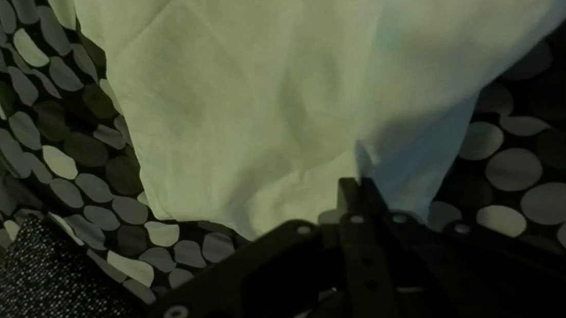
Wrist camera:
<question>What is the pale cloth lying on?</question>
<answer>A dark fabric with a spotted pattern</answer>
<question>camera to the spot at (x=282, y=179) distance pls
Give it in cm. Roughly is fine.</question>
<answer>31</answer>
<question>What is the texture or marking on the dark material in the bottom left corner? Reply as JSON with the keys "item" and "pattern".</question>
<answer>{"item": "dark material in the bottom left corner", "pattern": "small light speckles"}</answer>
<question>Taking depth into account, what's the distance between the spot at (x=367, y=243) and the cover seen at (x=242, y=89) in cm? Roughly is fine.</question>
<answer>20</answer>
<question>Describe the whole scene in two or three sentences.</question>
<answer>A plain pale cloth lies over a dark fabric covered in grey and whitish rounded spots. The dark gripper reaches in from the bottom of the view, close to the lower edge of the cloth. The lighting is dim, and a dark speckled material shows in the lower left corner.</answer>
